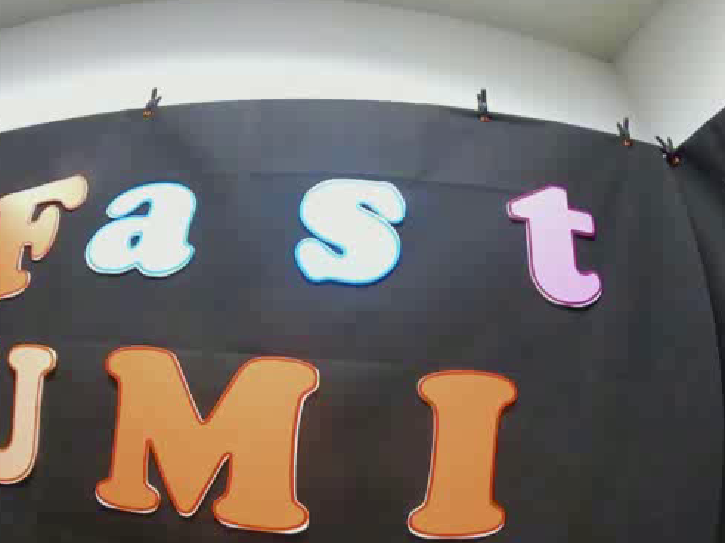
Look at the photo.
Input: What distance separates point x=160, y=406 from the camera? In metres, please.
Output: 0.697 meters.
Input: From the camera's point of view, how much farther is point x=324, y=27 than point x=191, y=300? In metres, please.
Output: 0.836 meters.
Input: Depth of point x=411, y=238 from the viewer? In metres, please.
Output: 0.874 meters.
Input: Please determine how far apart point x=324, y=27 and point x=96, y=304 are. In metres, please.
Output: 1.465 meters.
